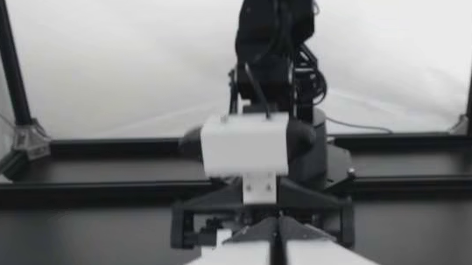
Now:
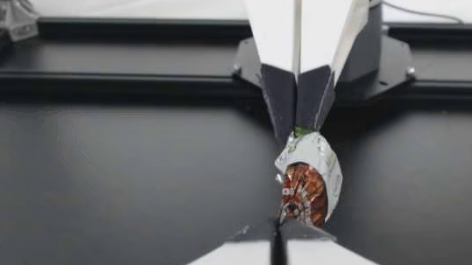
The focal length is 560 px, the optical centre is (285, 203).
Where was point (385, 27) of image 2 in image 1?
[330, 138]
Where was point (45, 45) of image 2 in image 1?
[55, 163]
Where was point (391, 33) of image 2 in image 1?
[336, 142]
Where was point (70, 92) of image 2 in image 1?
[82, 198]
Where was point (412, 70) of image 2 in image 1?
[352, 170]
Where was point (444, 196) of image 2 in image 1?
[378, 260]
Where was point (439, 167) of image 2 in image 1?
[374, 240]
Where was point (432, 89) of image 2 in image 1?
[368, 184]
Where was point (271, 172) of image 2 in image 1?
hidden
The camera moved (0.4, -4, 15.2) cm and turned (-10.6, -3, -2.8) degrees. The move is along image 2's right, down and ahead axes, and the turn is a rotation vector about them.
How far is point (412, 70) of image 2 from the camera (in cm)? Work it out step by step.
Same point in image 1: (352, 170)
Lens distortion: small
Without the rotation = (352, 170) rotated by (10.6, 3, 2.8) degrees = (389, 67)
Parallax in x = 389 - 412 = -23 px
Pixels from centre = 389 - 285 = 104 px
Depth = (focal length × move right - pixels from centre × move ahead) / parallax = (560 × 0.4 - 104 × 15.2) / (-23) = (224 - 1580.8) / (-23) = -1356.8 / (-23) = 59.0 cm
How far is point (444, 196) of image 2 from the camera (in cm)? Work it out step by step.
Same point in image 1: (378, 260)
Lens distortion: small
Without the rotation = (378, 260) rotated by (10.6, 3, 2.8) degrees = (408, 161)
Parallax in x = 408 - 444 = -36 px
Pixels from centre = 408 - 285 = 123 px
Depth = (focal length × move right - pixels from centre × move ahead) / parallax = (560 × 0.4 - 123 × 15.2) / (-36) = (224 - 1869.6) / (-36) = -1645.6 / (-36) = 45.7 cm
